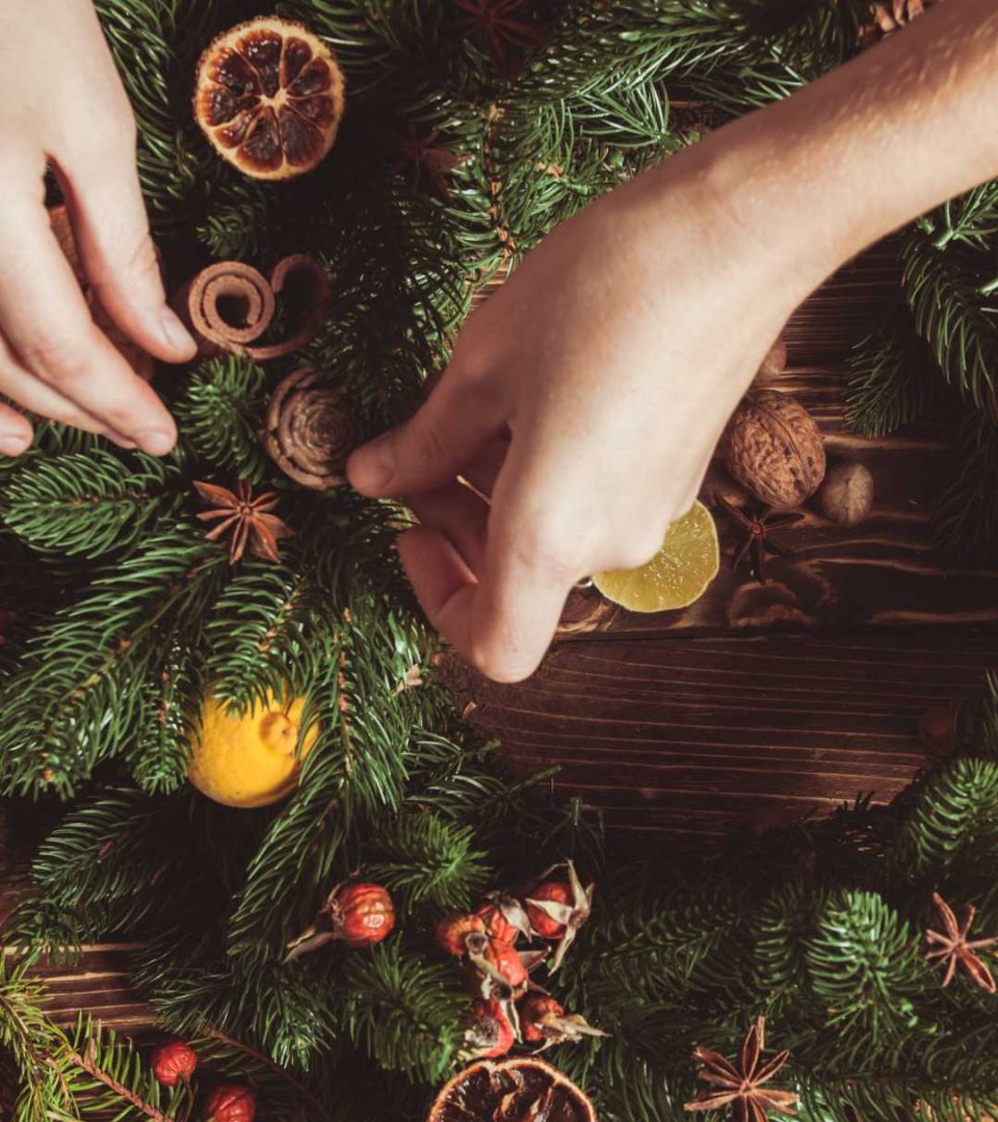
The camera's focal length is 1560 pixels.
nearest pick (the dark dried citrus slice @ (269, 98), the dried lemon slice @ (670, 568)) = the dark dried citrus slice
estimated width of the dark dried citrus slice @ (269, 98) = 5 cm
the star anise pod @ (243, 519) camera range = 52 cm
the dried lemon slice @ (670, 568) tip-to-tip length = 5 cm
